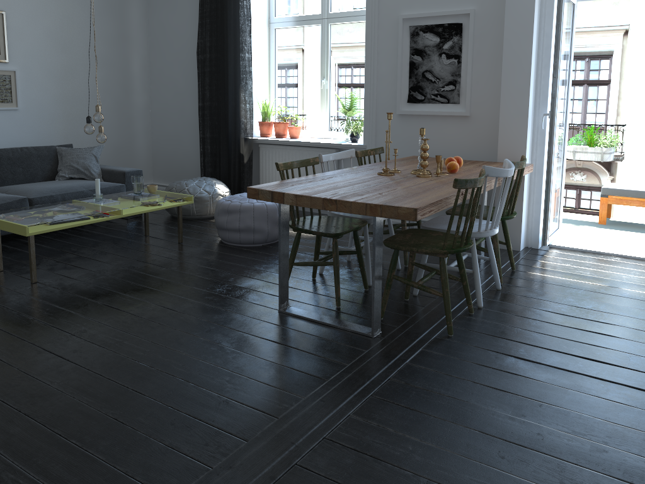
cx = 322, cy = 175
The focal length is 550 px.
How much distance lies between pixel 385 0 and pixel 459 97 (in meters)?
1.16

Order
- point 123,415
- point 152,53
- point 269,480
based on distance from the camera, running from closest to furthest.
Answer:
point 269,480 < point 123,415 < point 152,53

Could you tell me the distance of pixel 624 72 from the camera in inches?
447

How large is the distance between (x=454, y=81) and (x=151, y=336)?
3.28 m

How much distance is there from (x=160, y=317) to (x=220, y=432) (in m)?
1.17

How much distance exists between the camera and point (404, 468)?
1.82m

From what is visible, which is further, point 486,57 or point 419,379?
point 486,57

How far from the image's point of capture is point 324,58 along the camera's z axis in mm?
6078

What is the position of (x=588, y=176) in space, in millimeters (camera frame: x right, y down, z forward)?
(5728, 20, 11939)

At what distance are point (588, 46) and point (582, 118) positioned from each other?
1506 millimetres

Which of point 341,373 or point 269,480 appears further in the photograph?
point 341,373

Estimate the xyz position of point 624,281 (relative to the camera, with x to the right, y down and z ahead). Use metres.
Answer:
(2.05, 0.72, 3.76)

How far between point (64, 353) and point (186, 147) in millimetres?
4336

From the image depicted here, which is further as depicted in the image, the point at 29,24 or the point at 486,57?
the point at 29,24

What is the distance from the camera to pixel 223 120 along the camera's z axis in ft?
20.3

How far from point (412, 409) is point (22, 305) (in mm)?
2343

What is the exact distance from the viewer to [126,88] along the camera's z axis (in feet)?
22.1

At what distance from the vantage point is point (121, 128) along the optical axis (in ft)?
22.0

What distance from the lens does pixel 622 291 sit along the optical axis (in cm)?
356

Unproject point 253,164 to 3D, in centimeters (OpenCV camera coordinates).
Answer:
(-79, -13, 634)

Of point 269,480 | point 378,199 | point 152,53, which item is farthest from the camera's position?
point 152,53

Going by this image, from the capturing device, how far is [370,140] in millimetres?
5318

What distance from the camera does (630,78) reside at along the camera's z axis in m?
11.3
